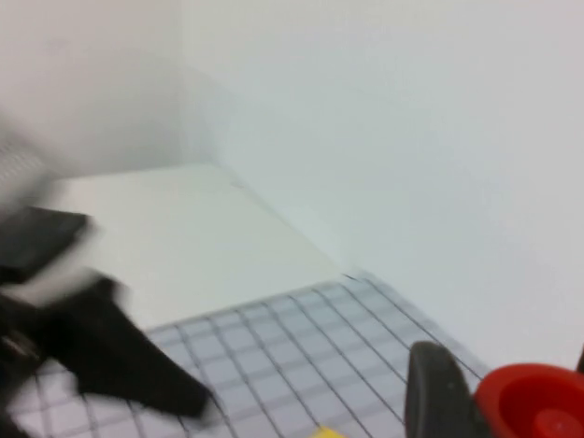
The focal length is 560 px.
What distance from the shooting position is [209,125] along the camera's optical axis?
113.8 cm

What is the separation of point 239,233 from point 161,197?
20.0 centimetres

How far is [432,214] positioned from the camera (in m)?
0.675

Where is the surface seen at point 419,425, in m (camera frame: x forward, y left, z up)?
(0.082, -0.018, -0.030)

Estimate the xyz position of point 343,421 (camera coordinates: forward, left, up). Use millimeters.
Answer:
(563, -51, -202)

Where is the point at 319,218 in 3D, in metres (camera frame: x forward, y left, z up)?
(0.875, -0.042, 0.001)

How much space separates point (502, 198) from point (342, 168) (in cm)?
26.4

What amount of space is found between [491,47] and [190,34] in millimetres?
711

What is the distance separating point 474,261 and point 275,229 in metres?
0.375

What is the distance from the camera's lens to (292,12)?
0.839 m

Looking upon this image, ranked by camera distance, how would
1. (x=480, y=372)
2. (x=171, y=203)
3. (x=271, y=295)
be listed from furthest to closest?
(x=171, y=203), (x=271, y=295), (x=480, y=372)

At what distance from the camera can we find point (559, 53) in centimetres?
51.5

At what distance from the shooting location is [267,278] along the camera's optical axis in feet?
2.606

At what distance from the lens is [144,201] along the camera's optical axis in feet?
3.314

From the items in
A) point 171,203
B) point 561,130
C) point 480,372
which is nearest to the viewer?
point 561,130

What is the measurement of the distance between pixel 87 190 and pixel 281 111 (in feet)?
1.323

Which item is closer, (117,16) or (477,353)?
(477,353)

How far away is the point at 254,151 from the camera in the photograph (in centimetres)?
100.9

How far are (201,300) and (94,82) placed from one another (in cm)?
53.7

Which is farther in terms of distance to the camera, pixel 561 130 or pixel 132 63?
pixel 132 63

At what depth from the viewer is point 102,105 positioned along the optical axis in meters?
1.079

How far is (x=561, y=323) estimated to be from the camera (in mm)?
560

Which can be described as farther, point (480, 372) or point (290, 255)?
point (290, 255)
